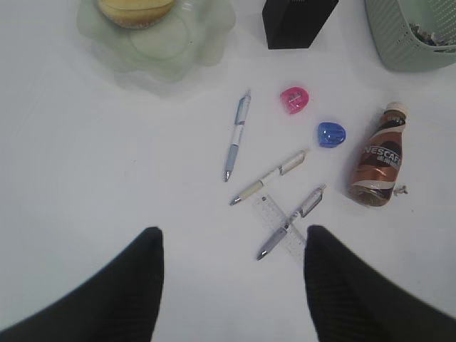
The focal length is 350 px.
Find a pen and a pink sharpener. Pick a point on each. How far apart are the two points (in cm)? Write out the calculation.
Pen: pixel (296, 159), depth ~ 51.5 cm
Pink sharpener: pixel (295, 97), depth ~ 53.5 cm
Gap across the image ~ 9.4 cm
Depth gap = 53.5 - 51.5 = 2.0 cm
Straight-line distance = sqrt(gap across the image**2 + depth gap**2) = sqrt(9.4**2 + 2.0**2) = 9.6 cm
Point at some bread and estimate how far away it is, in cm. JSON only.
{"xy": [129, 13], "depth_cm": 48.6}
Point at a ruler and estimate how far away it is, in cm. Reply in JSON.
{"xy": [273, 216], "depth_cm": 49.3}
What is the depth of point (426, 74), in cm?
60.6
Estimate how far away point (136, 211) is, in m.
0.466
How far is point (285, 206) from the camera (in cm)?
50.1
